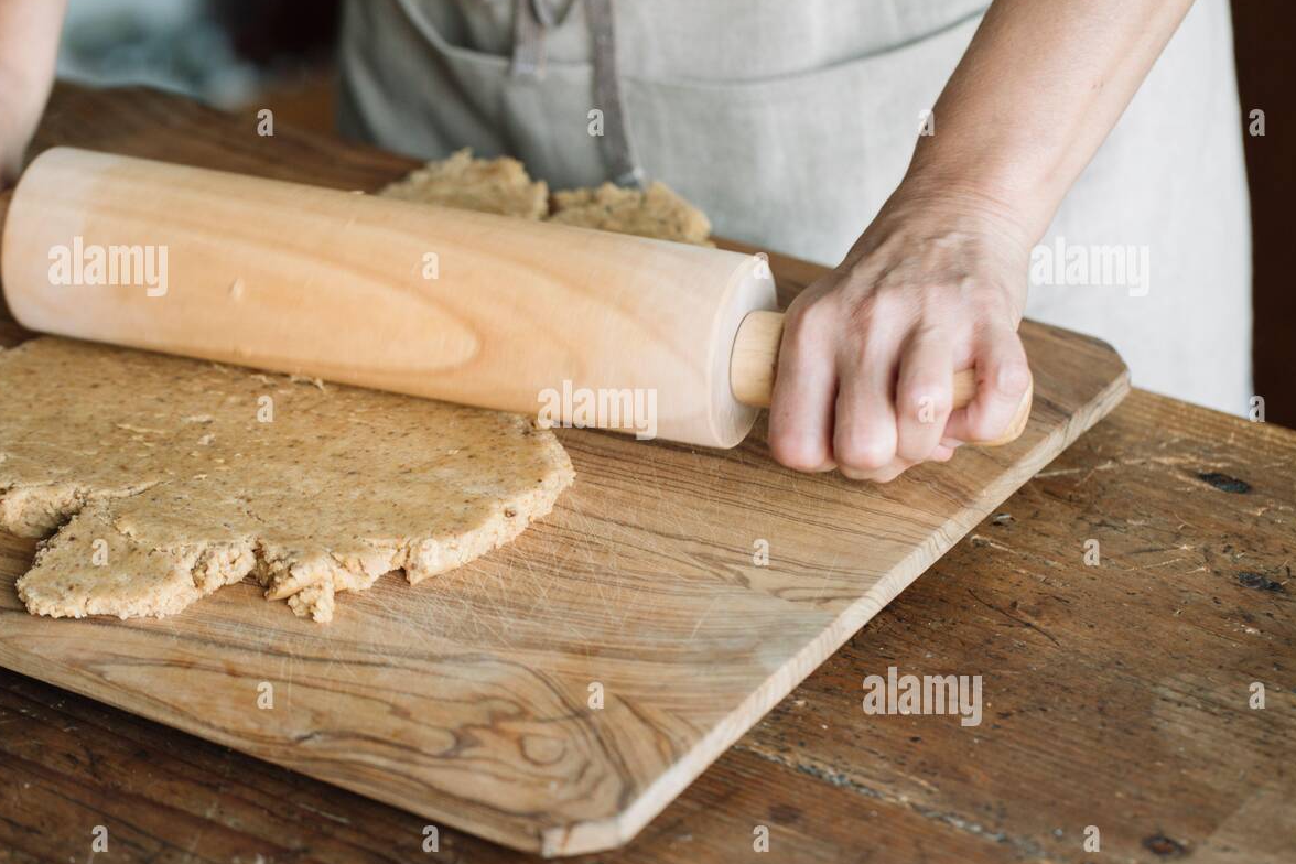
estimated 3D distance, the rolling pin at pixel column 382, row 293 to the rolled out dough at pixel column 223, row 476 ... 9.0 cm.
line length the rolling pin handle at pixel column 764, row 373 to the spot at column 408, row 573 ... 14.3 cm.
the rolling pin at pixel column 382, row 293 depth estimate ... 82.2 cm.
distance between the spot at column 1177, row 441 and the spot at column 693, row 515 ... 19.8 cm.
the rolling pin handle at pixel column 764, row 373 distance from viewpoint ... 78.5 cm.
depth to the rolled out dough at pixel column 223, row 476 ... 78.9 cm.
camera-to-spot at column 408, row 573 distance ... 74.8 cm.
